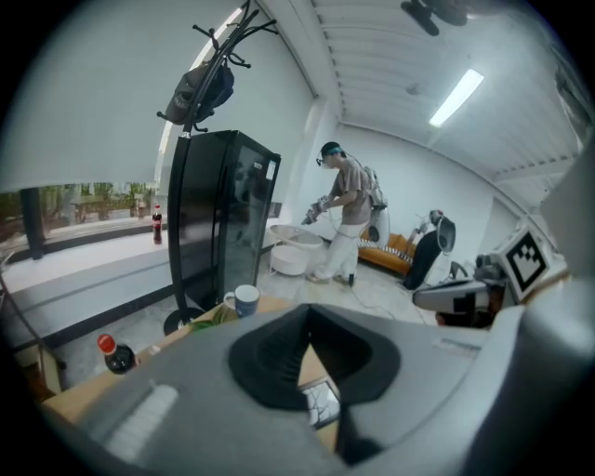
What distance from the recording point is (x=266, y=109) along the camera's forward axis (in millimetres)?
1042

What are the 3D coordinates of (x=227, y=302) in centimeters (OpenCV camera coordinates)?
(-22.3, 20.4, 36.3)

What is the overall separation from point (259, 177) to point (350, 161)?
0.819 m

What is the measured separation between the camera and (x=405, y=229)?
7.586 ft

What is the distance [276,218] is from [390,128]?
2.695m

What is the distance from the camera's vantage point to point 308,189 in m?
2.185

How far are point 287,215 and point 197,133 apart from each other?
1518 millimetres

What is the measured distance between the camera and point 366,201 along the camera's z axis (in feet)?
3.662

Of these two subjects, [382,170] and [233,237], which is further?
[382,170]

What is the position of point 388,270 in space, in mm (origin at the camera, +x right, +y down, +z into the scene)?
(1556, 654, 2277)

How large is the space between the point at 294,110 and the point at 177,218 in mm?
1781

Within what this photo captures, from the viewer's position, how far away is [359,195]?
110.4 cm

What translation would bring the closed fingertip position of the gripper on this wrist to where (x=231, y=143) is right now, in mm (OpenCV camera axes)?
(-283, -403, 340)

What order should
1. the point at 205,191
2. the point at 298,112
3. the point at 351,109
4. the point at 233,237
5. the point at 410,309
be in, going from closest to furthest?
the point at 205,191
the point at 233,237
the point at 410,309
the point at 298,112
the point at 351,109

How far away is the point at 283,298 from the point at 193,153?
110.9 cm

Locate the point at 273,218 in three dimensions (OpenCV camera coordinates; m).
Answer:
(-0.426, -0.228, 2.050)

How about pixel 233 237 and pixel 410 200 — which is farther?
pixel 410 200

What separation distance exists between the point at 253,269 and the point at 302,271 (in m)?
0.636

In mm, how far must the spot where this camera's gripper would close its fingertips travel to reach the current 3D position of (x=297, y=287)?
1218

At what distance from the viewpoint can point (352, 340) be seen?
0.060 meters

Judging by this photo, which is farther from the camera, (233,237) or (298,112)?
(298,112)

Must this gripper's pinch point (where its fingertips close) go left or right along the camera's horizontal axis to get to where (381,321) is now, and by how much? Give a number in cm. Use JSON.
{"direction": "right", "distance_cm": 3.6}

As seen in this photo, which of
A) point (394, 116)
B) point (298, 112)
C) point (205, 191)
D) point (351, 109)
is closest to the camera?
point (205, 191)

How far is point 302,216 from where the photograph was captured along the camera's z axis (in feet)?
7.864

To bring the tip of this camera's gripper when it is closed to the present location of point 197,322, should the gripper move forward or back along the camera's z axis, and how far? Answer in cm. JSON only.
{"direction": "forward", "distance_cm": 17.5}

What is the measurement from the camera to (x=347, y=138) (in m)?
2.378

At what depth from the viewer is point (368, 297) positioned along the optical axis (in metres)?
1.362
